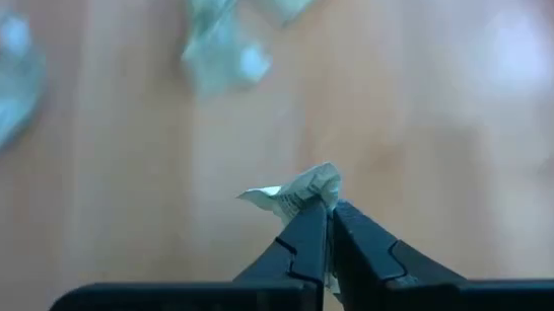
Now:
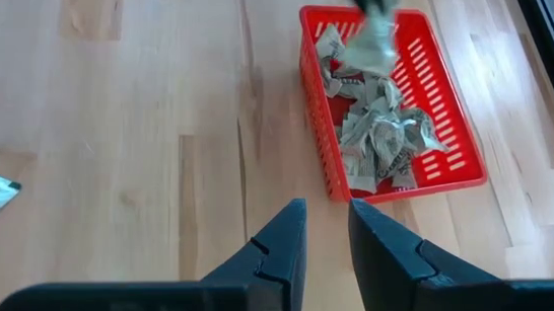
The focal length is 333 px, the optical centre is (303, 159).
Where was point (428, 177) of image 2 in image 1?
out of view
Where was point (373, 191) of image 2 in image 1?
out of view
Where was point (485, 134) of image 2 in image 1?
out of view
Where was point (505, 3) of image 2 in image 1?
out of view
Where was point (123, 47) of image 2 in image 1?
out of view
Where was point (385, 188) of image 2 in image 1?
out of view
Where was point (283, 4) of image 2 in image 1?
out of view
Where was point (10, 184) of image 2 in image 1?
out of view
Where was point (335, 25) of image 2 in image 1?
out of view
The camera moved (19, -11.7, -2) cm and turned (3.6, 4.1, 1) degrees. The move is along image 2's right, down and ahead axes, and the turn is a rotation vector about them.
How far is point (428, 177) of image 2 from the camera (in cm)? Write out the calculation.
Match in image 1: out of view, so can't triangulate
Depth ≈ 27.6 cm
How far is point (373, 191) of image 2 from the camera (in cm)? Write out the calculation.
Match in image 1: out of view, so can't triangulate
Depth ≈ 24.7 cm
